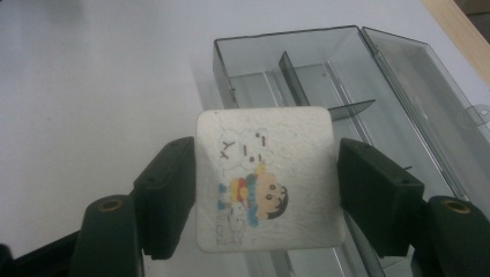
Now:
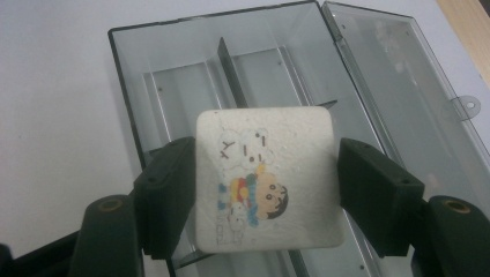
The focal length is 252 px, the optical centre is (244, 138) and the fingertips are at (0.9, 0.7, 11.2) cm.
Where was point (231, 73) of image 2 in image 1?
[293, 78]
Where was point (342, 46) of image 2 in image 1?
[379, 57]
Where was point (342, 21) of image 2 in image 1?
[376, 42]
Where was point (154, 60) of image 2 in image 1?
[232, 67]
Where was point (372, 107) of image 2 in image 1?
[410, 107]
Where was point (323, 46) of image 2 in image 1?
[359, 61]
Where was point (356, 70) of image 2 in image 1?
[392, 76]
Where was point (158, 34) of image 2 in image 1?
[243, 46]
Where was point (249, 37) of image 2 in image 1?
[304, 52]
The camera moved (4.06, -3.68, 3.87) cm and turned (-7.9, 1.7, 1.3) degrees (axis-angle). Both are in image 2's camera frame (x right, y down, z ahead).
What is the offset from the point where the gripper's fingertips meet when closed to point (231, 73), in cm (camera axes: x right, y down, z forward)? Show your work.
Match in image 1: (293, 78)
Lens distortion: small
With the camera's turn undone = (293, 78) rotated by (7.9, -1.7, -1.3) degrees = (285, 39)
Disparity in x = 285 − 231 = 54 px
Pixels from centre = 285 − 244 = 41 px
Depth = (focal length × move right − pixels from centre × move ahead) / disparity = (252 × 4.06 − 41 × 3.87) / 54 = (1023.12 − 158.67) / 54 = 864.45 / 54 = 16.0 cm
Right of the camera = (x − centre x) × depth / focal length = (231 − 244) × 16.0 / 252 = -0.8 cm
Down from the camera = (y − centre y) × depth / focal length = (73 − 138) × 16.0 / 252 = -4.1 cm
From the fingertips = (right, down, depth) − fingertips = (-0.8, -4.1, 16.0) − (0.9, 0.7, 11.2) = (-1.7, -4.8, 4.8) cm
Between the fingers? no
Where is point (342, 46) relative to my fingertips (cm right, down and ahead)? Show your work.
Match in image 1: (379, 57)
Lens distortion: small
With the camera's turn undone = (379, 57) rotated by (7.9, -1.7, -1.3) degrees = (375, 15)
Disparity in x = 375 − 342 = 33 px
Pixels from centre = 375 − 244 = 131 px
Depth = (focal length × move right − pixels from centre × move ahead) / disparity = (252 × 4.06 − 131 × 3.87) / 33 = (1023.12 − 506.97) / 33 = 516.15 / 33 = 15.6 cm
Right of the camera = (x − centre x) × depth / focal length = (342 − 244) × 15.6 / 252 = 6.1 cm
Down from the camera = (y − centre y) × depth / focal length = (46 − 138) × 15.6 / 252 = -5.7 cm
From the fingertips = (right, down, depth) − fingertips = (6.1, -5.7, 15.6) − (0.9, 0.7, 11.2) = (5.2, -6.4, 4.4) cm
Between the fingers? no
